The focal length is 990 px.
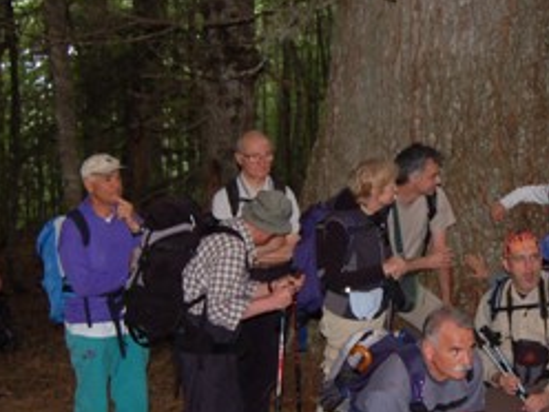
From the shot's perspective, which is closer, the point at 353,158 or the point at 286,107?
the point at 353,158

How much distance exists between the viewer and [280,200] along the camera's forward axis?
5764mm

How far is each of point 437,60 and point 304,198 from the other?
5.20 ft

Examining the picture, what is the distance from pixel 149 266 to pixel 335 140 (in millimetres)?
2266

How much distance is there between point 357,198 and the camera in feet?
20.2

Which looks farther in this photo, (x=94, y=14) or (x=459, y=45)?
(x=94, y=14)

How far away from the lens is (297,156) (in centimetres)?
3105

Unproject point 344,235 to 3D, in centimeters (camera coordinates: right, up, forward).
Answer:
(42, -18, 598)

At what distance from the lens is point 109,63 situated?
55.3 ft

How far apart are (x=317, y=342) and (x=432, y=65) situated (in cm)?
231

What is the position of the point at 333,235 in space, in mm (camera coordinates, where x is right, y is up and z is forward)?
(358, -180, 6001)

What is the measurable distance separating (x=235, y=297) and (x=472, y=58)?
102 inches

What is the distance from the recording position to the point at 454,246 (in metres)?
7.27

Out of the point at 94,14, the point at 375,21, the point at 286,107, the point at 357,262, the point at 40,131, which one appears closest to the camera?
the point at 357,262

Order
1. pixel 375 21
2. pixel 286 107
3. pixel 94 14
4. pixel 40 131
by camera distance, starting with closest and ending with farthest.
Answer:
pixel 375 21 < pixel 94 14 < pixel 40 131 < pixel 286 107

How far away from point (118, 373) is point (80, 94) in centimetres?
1255

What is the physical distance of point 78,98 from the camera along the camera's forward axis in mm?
18864

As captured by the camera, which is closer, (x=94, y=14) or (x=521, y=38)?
(x=521, y=38)

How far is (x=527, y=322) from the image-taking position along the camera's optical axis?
6.33 m

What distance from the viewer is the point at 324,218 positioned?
612cm

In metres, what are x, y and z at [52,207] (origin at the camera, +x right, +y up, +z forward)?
(-7.17, -0.03, 34.18)

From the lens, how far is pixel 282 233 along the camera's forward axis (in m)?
5.85

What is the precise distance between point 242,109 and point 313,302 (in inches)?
206
